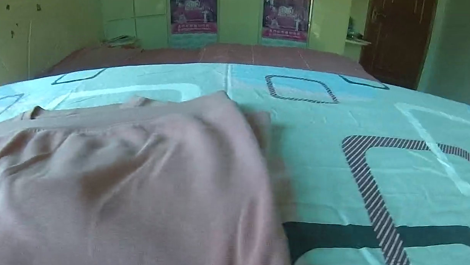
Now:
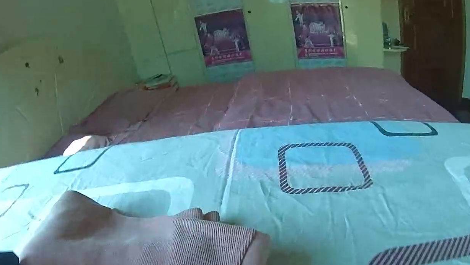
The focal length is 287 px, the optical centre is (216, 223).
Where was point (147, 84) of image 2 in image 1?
[112, 43]
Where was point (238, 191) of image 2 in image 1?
[239, 93]
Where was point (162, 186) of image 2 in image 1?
[172, 87]
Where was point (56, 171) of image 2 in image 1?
[54, 83]
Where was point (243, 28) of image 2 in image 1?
[215, 2]
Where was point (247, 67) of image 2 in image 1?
[211, 38]
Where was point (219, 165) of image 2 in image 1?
[219, 79]
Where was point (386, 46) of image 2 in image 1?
[349, 37]
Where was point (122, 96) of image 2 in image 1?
[88, 51]
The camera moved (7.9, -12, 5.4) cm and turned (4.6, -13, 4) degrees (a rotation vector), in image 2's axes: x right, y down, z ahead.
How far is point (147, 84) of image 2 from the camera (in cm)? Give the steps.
In image 1: (112, 43)
Lens distortion: too large to triangulate
Depth by eye ~ 208.2 cm
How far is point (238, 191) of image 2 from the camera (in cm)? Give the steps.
In image 1: (239, 93)
Lens distortion: too large to triangulate
Depth by eye ~ 31.6 cm
